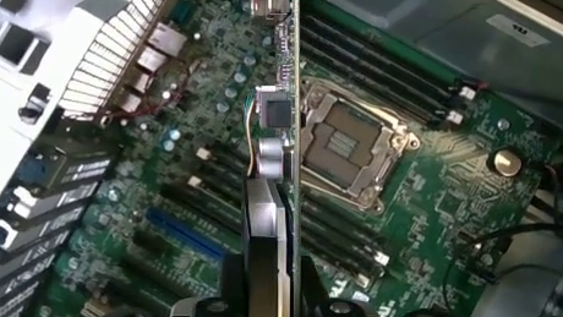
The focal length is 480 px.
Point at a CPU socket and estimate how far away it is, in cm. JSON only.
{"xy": [355, 141], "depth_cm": 36.3}
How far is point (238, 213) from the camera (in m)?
0.363
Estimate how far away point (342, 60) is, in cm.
36.8
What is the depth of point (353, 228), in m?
0.356
